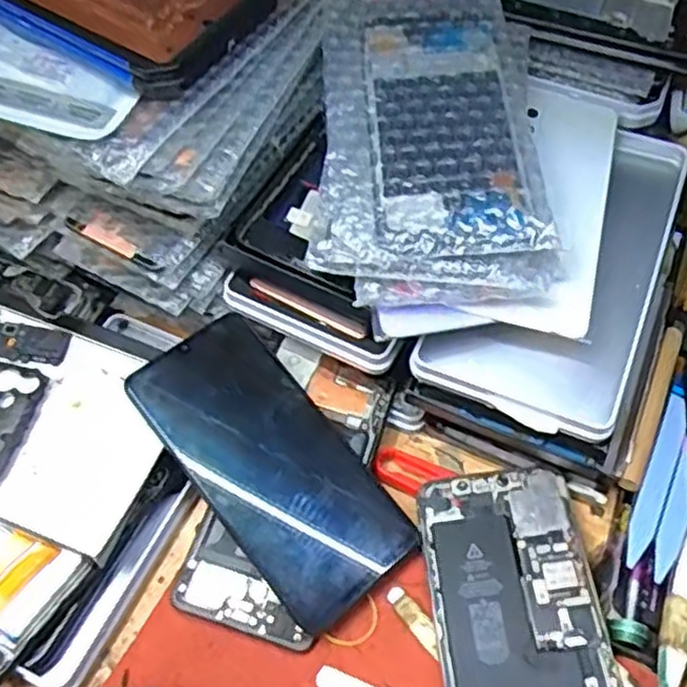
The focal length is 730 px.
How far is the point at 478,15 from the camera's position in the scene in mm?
381

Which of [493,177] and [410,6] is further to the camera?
[410,6]

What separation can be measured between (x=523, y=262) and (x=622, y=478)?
129 mm

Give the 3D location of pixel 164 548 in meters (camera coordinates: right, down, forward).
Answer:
(-0.090, 0.103, 0.376)

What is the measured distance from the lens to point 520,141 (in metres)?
0.339

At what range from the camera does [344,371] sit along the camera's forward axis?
40.6cm

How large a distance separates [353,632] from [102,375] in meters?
0.191

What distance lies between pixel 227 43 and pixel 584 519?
300 millimetres

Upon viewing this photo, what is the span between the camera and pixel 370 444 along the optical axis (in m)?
0.388

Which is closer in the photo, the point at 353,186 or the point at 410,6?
the point at 353,186

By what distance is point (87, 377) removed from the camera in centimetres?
40.5

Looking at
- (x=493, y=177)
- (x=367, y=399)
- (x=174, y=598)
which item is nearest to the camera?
(x=493, y=177)

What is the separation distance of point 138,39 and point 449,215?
0.532 feet

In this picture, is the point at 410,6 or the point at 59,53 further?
the point at 410,6

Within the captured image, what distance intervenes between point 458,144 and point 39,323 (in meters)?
0.251

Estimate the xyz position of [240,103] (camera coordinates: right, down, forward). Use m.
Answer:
(-0.051, -0.119, 0.358)

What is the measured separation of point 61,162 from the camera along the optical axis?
1.142 ft

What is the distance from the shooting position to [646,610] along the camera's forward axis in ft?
1.143

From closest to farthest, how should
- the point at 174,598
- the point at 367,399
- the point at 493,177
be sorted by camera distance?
the point at 493,177, the point at 174,598, the point at 367,399

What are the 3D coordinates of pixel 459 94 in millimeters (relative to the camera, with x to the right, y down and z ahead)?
(57, -122, 350)

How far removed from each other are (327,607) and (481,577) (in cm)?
7.5

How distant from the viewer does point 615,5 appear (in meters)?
0.399

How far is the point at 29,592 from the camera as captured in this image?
0.349 m
